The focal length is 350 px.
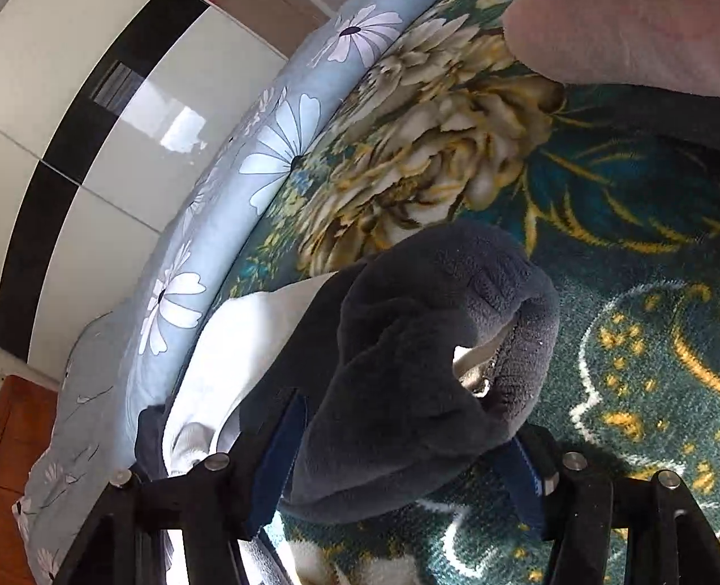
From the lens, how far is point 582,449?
8.4 centimetres

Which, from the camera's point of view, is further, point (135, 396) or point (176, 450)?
point (135, 396)

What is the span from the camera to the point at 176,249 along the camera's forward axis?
1.895 ft

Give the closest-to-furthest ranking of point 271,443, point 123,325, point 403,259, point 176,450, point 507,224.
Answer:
point 271,443, point 403,259, point 507,224, point 176,450, point 123,325

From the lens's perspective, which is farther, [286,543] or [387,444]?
[286,543]

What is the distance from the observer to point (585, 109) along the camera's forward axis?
137 mm

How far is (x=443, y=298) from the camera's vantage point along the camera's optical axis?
103 mm

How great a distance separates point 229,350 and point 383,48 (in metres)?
0.427

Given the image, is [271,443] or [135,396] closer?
[271,443]

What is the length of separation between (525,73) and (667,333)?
0.656 feet

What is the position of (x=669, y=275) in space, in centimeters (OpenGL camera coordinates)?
(10.3, 0.7, -8.3)

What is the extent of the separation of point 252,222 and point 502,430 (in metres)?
0.396

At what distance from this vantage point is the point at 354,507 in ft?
0.360

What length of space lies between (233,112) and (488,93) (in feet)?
5.079

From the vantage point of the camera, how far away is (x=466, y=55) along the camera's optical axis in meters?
0.258

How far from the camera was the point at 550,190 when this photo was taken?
0.136 metres

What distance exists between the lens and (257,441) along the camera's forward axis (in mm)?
86

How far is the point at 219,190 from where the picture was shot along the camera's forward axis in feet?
1.483

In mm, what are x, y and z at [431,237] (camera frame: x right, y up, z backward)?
(24, 18, -114)

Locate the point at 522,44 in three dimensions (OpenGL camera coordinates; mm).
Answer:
(69, 112, -113)

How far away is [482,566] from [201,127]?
67.74 inches

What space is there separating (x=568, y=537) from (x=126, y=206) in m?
1.761

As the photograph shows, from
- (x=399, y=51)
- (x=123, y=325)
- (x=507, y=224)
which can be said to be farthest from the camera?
(x=123, y=325)
